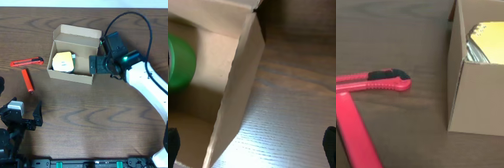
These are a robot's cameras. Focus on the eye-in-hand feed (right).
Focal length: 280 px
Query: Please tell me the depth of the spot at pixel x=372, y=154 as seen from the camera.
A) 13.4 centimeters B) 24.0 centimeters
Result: B
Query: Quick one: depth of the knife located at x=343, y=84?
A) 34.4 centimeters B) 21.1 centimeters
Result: A
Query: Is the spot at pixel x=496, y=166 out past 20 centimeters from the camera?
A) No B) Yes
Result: B
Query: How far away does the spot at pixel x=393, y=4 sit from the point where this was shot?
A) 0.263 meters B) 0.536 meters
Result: B
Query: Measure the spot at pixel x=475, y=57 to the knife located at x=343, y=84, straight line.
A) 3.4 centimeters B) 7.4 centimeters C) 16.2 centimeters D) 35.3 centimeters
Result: C
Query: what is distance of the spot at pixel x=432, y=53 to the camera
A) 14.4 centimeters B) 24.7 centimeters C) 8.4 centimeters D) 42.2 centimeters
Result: D
